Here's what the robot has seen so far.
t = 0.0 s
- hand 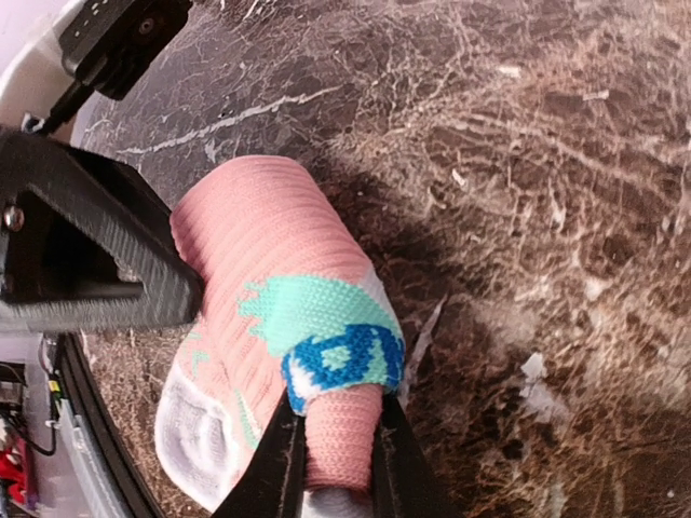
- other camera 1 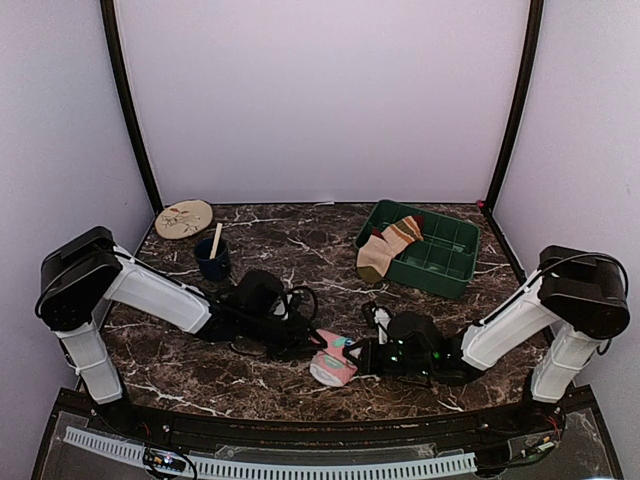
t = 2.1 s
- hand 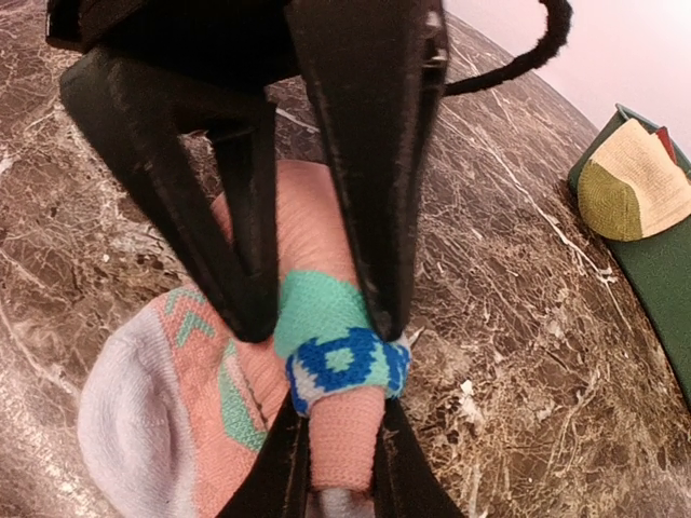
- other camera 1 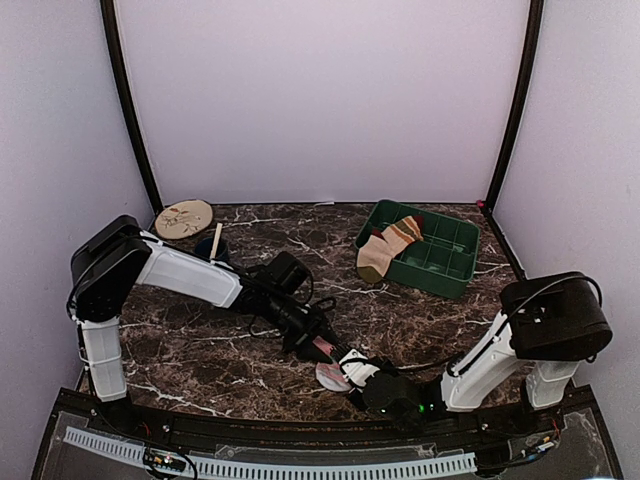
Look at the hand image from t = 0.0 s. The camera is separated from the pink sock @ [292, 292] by 8 cm.
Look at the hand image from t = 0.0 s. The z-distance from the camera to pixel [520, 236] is 9 cm.
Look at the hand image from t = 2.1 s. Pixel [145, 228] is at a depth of 13 cm.
